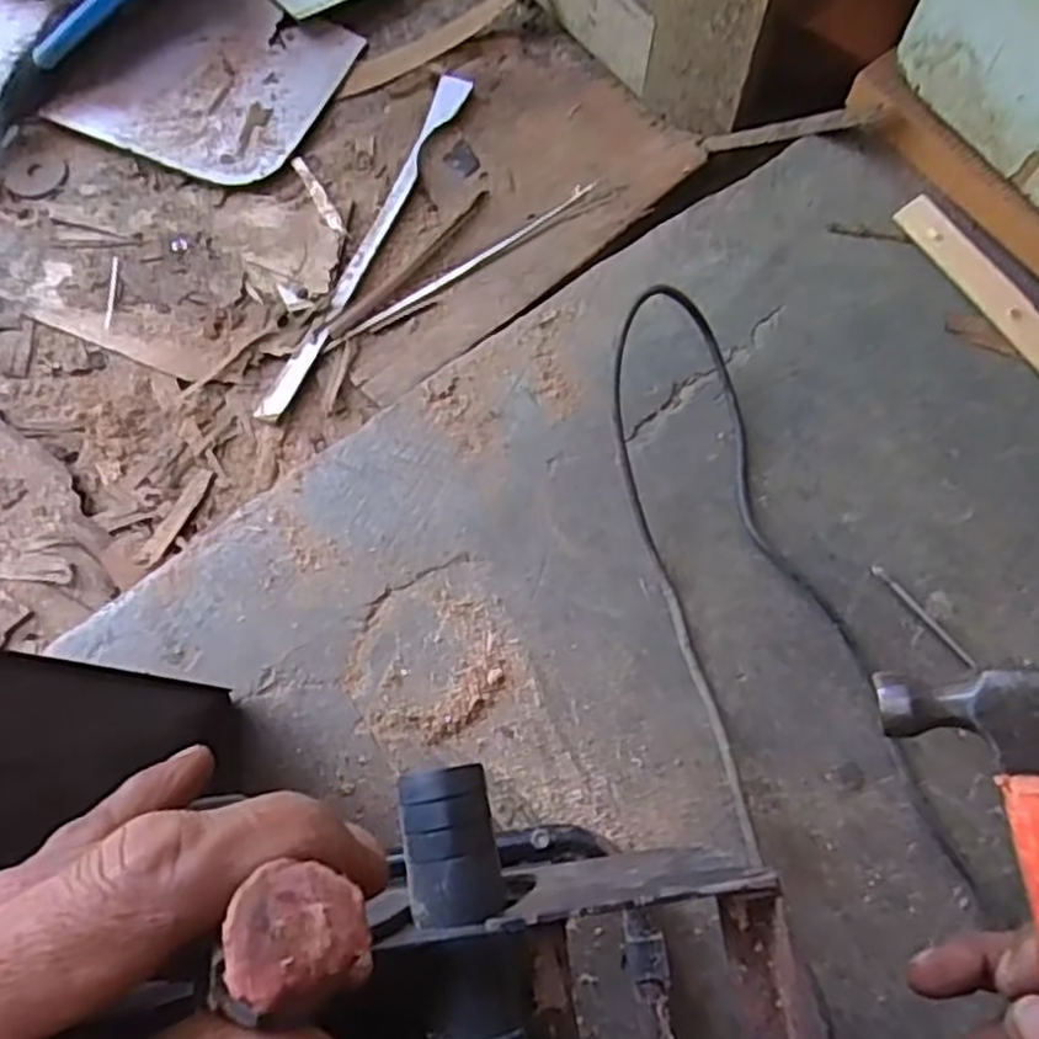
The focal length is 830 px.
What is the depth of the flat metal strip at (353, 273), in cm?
73.0
